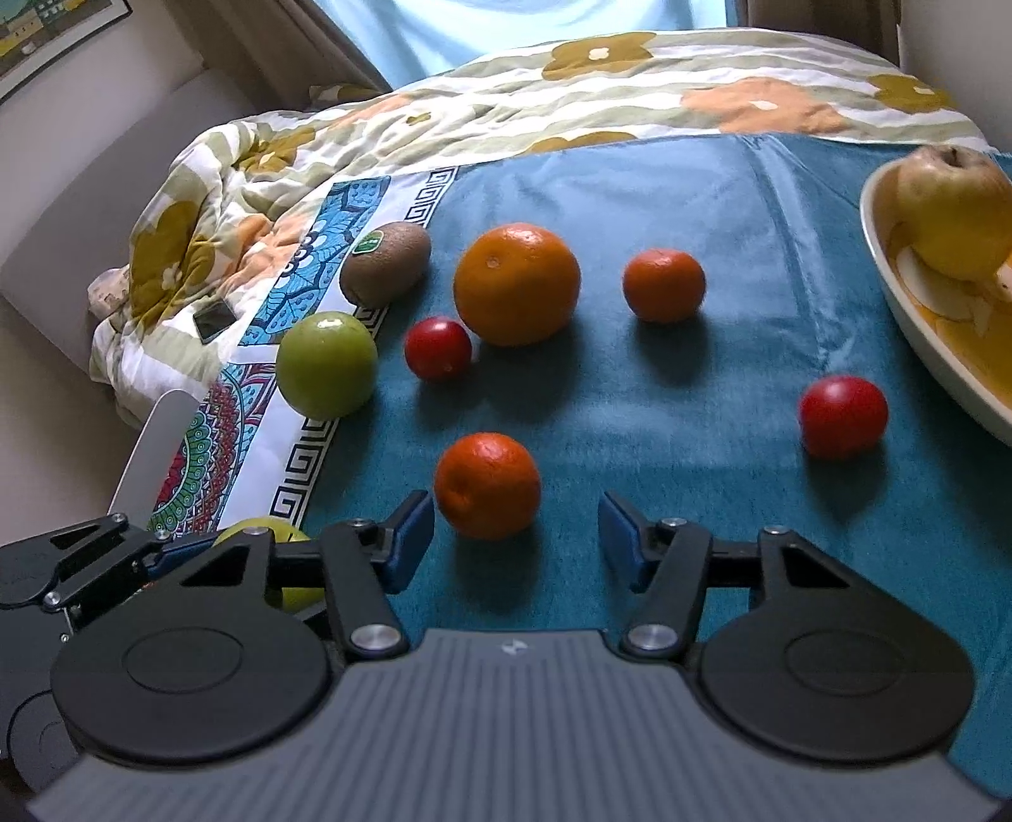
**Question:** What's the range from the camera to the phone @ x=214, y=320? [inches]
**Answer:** 29.3 inches

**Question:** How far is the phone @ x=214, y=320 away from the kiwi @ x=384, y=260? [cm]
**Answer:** 69.3 centimetres

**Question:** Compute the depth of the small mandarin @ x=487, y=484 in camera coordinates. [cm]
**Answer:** 15.7 centimetres

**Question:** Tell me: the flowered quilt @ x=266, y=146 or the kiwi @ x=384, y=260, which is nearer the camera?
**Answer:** the kiwi

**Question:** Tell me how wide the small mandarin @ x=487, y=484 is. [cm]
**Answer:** 3.8 centimetres

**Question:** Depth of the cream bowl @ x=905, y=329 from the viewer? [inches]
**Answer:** 5.6 inches

